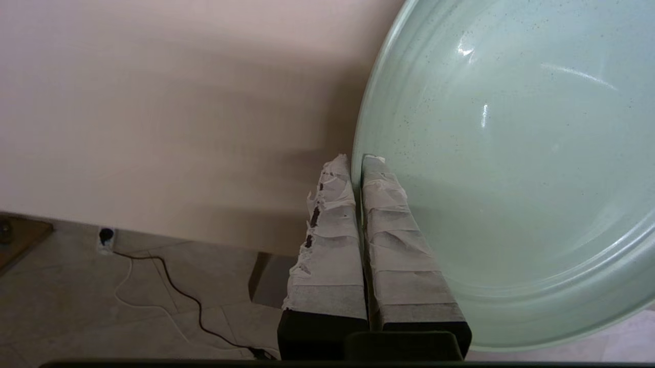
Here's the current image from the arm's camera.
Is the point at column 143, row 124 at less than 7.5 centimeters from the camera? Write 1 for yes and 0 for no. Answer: 0
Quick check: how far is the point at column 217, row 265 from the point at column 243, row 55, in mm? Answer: 1253
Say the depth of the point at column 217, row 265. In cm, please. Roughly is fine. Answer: 127
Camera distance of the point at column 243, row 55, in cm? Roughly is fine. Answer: 14
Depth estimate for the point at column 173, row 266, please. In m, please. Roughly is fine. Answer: 1.26
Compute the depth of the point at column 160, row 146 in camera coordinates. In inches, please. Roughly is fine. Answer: 6
